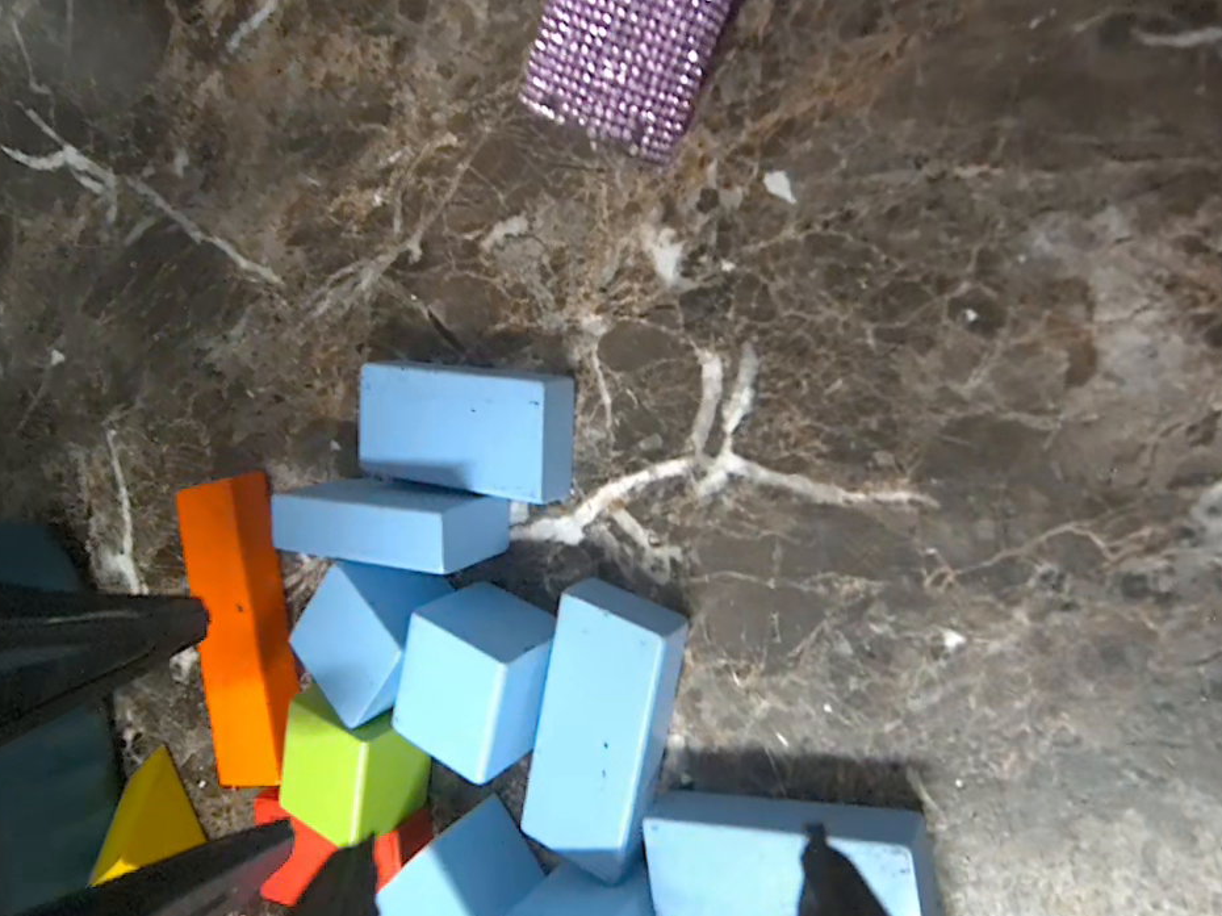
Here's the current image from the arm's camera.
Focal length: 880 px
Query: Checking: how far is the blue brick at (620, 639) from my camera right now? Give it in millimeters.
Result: Somewhere near 207 millimeters.
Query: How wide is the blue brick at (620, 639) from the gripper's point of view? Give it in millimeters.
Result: Around 31 millimeters, I'd say.
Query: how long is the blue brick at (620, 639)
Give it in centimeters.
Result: Roughly 6.4 centimeters.
